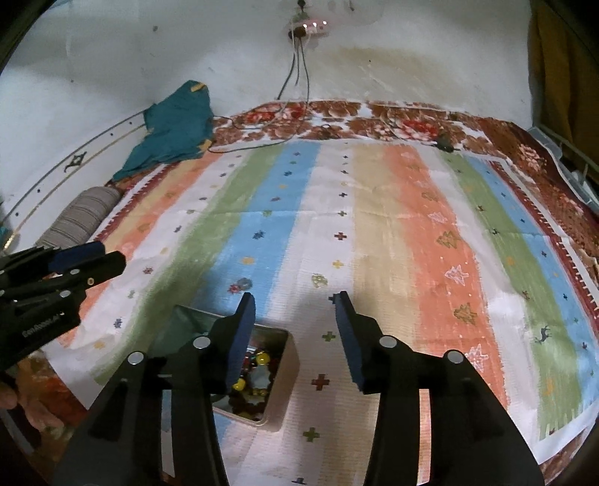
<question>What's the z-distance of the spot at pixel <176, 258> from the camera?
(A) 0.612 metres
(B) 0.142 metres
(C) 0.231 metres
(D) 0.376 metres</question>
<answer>D</answer>
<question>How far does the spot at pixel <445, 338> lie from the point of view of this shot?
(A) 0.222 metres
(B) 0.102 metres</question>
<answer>A</answer>
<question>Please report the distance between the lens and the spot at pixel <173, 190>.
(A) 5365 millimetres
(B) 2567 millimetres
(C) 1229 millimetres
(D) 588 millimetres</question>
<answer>D</answer>
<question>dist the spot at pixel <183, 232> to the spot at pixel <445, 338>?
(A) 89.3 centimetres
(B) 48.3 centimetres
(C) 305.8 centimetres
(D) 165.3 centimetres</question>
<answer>B</answer>
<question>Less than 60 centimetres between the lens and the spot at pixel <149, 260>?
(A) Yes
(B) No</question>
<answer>A</answer>
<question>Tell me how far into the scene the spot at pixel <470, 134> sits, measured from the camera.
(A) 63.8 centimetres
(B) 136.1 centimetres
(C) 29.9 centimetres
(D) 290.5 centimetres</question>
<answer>A</answer>
